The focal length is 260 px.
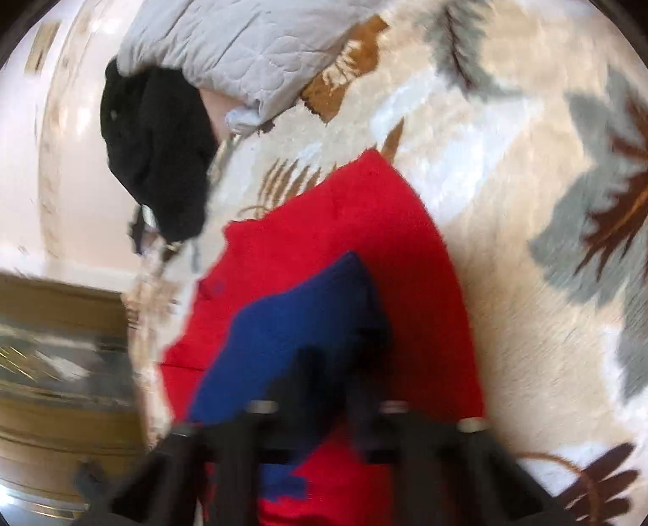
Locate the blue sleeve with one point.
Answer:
(302,328)

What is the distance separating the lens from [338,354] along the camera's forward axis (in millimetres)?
109

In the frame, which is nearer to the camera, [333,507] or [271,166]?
[333,507]

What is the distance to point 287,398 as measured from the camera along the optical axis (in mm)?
82

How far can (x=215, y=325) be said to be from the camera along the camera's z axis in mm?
247

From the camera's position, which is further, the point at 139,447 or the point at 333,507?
the point at 139,447

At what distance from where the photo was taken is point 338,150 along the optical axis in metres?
0.183

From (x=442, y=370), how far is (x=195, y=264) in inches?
14.14

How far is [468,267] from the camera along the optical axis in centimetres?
10.5

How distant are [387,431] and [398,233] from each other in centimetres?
8.7

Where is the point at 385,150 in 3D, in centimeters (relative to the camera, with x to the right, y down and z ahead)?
(3.8, -7.2, 15.2)

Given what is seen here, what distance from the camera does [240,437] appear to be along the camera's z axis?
0.200 ft

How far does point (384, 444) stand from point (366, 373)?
3.6 centimetres

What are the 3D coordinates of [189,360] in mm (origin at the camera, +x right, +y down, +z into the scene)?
(-167, 117, 275)

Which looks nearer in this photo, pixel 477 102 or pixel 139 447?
pixel 477 102

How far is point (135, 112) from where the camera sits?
378mm

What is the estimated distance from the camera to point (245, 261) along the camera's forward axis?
21.8 cm

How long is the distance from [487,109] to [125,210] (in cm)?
108.0
